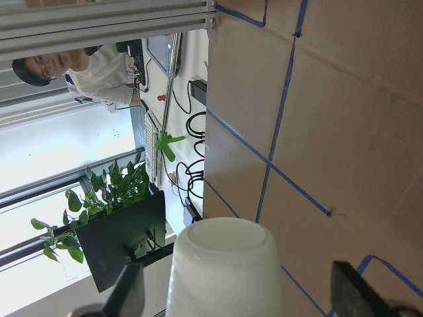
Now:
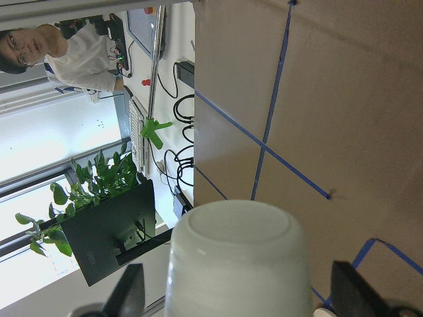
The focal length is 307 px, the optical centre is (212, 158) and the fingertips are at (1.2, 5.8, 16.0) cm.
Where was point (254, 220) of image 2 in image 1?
[238, 234]
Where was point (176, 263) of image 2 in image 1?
[176, 265]
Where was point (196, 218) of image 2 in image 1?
[194, 231]
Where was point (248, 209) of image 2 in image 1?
[235, 225]
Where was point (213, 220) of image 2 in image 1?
[205, 233]
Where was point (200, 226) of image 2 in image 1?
[196, 237]
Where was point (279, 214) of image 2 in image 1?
[259, 230]
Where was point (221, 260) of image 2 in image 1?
[209, 265]
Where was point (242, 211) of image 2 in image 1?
[230, 227]
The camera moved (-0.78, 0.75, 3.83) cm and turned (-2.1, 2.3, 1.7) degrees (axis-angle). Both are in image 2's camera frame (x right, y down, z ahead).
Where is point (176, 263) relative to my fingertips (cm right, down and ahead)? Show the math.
Same point in image 1: (176, 265)
Lens distortion: small
Corrected for the turn = (176, 265) rotated by (2.1, -2.3, -1.7) degrees = (167, 254)
Parallax in x = 167 - 176 = -9 px, too small to triangulate
Estimated depth ≈ 14.1 cm
Right of the camera = (x - centre x) × depth / focal length = (176 - 212) × 14.1 / 307 = -1.7 cm
Down from the camera = (y - centre y) × depth / focal length = (263 - 158) × 14.1 / 307 = 4.8 cm
Offset = (right, down, depth) - fingertips = (-1.7, 4.8, 14.1) - (1.2, 5.8, 16.0) = (-2.9, -1.0, -1.9) cm
Would closing now pinch that exact spot? maybe
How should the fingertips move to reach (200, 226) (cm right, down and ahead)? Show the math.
Same point in image 1: (196, 237)
Lens distortion: small, but the point shifts too little to triangulate reliably
Estimated depth ≈ 14.3 cm
Right of the camera = (x - centre x) × depth / focal length = (200 - 212) × 14.3 / 307 = -0.6 cm
Down from the camera = (y - centre y) × depth / focal length = (226 - 158) × 14.3 / 307 = 3.2 cm
Offset = (right, down, depth) - fingertips = (-0.6, 3.2, 14.3) - (1.2, 5.8, 16.0) = (-1.8, -2.6, -1.7) cm
Would closing now pinch that exact spot? no
